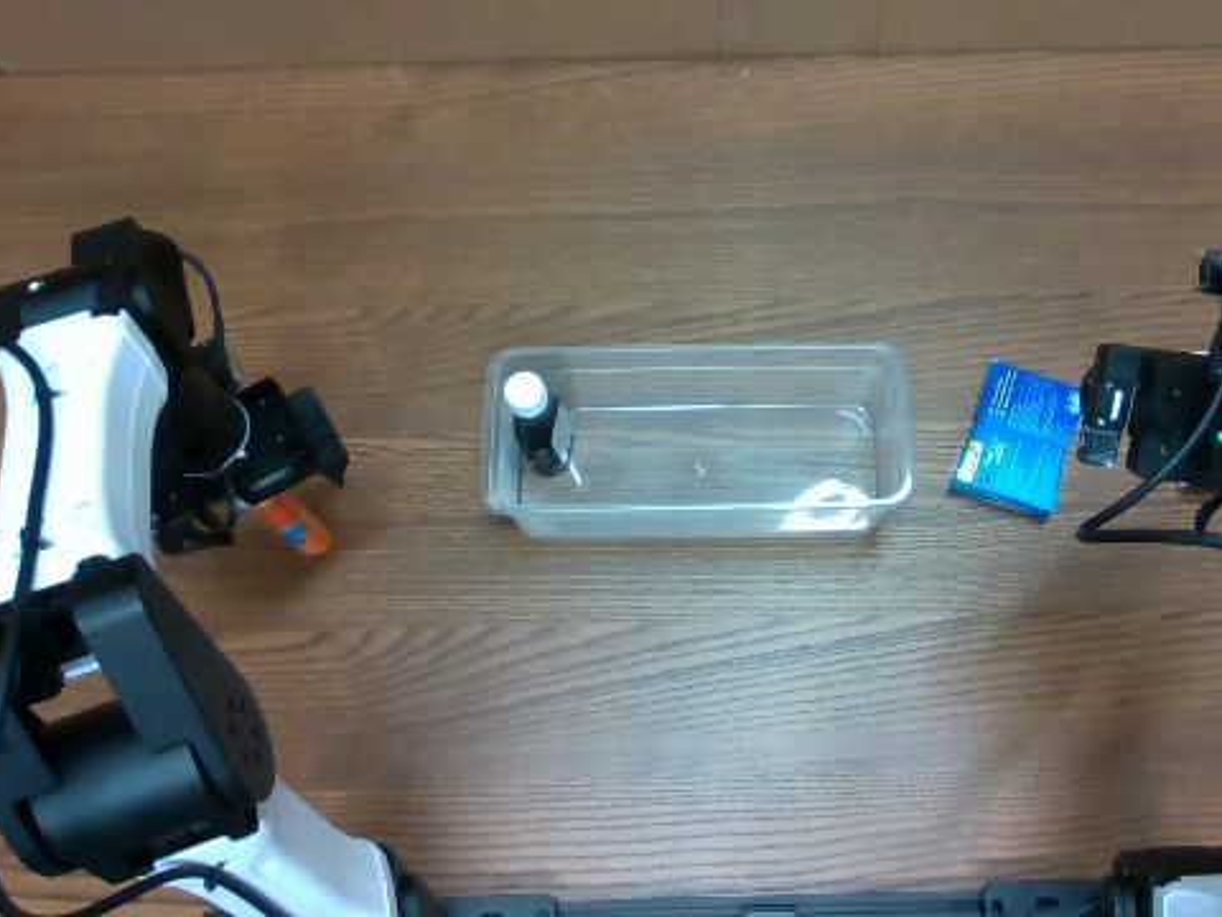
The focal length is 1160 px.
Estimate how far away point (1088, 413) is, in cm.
63.4
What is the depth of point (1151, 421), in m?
0.613
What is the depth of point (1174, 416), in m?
0.613
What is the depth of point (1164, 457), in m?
0.618
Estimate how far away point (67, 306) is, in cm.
57.1
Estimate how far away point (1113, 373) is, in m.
0.628
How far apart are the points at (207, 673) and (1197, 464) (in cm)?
48.7
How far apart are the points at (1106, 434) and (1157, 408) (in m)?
0.032
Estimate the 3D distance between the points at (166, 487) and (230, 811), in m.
0.329
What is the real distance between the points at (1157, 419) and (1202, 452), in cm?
3.1
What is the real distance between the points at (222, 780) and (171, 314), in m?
0.274
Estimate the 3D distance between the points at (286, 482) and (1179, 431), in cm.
54.4
